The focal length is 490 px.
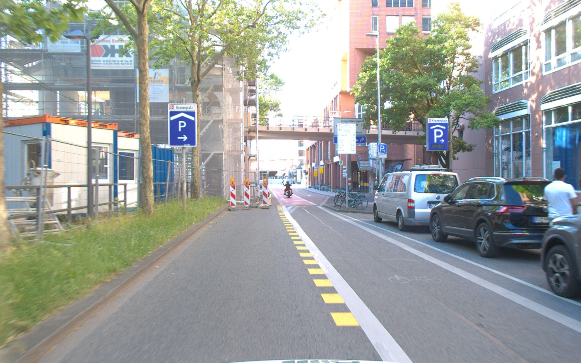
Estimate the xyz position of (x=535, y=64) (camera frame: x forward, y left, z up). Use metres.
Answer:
(23.74, -11.68, 5.26)

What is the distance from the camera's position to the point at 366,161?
54544 mm

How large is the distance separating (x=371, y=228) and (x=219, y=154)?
74.7ft

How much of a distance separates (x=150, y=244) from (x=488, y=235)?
7.05 metres

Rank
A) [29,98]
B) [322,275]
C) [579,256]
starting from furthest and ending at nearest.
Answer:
1. [29,98]
2. [322,275]
3. [579,256]

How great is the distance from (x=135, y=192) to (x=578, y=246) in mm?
15280

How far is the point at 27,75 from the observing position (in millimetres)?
34372

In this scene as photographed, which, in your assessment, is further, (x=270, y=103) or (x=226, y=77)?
(x=270, y=103)

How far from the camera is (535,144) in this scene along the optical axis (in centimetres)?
2384

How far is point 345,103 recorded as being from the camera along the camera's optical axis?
187 feet

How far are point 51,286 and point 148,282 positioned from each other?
6.76 ft

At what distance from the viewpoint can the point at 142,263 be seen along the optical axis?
8205 millimetres

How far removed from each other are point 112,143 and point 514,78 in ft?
68.2

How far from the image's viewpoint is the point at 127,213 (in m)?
14.6

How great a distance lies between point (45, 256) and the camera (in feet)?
24.7

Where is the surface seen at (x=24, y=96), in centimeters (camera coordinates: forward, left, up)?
(3059, 1691, 490)

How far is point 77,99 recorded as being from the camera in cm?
3672

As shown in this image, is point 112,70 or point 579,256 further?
point 112,70

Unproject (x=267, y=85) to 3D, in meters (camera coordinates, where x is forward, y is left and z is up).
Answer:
(59.49, 3.33, 10.79)

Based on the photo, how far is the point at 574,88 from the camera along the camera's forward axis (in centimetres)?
2091

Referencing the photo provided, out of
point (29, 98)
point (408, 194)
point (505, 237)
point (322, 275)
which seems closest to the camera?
point (322, 275)

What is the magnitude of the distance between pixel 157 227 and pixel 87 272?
4665 millimetres

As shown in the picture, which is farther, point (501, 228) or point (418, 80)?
point (418, 80)
